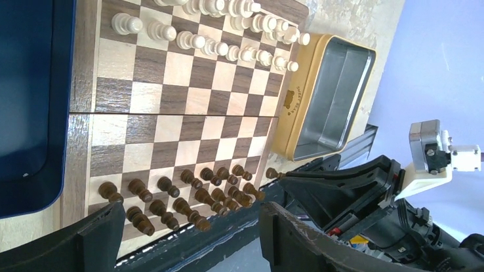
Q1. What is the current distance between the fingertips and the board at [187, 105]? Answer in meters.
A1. roughly 0.165 meters

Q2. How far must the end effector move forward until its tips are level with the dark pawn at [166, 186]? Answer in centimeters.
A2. 10.1 centimeters forward.

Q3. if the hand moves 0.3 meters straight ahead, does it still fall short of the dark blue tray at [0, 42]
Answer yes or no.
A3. no

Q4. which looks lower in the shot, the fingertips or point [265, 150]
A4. In the shot, the fingertips appear lower than point [265, 150].

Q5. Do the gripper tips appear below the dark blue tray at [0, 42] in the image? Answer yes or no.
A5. Yes.

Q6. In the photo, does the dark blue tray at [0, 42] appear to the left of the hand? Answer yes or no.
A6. yes

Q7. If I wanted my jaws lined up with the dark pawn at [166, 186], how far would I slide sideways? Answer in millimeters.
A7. My estimate is 39 millimeters left.

